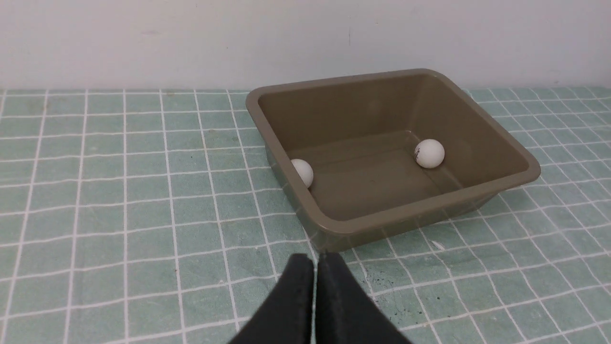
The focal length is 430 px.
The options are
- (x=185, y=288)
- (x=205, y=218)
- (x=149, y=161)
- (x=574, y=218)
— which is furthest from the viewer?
(x=574, y=218)

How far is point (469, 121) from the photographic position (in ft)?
1.881

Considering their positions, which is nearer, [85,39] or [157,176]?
[157,176]

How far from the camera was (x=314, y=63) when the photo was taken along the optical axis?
2.218 feet

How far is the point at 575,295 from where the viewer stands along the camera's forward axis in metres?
0.499

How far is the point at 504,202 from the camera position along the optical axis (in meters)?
0.591

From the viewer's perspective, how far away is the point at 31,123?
538mm

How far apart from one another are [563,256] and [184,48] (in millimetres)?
566

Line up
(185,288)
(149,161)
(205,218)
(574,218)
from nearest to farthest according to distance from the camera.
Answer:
(185,288), (205,218), (149,161), (574,218)

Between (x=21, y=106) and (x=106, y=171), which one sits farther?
(x=21, y=106)

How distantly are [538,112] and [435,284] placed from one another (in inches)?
19.11

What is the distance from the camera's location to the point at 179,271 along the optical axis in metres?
0.432

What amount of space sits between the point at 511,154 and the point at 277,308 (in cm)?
51.1

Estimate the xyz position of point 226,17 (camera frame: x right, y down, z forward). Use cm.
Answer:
(-10.9, -21.6, 58.4)

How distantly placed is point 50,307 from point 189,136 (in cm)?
26.4

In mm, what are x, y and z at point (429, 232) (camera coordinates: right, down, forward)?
(149, 67, 526)

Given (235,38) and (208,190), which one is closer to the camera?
(208,190)

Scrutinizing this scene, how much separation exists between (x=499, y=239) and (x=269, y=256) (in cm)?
29.0

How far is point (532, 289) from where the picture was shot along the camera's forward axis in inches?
19.46

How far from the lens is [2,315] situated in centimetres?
37.1

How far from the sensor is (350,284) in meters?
0.096

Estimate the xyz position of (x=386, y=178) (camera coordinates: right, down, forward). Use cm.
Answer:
(10.7, 0.2, 58.2)

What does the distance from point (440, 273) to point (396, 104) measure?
25.4 cm
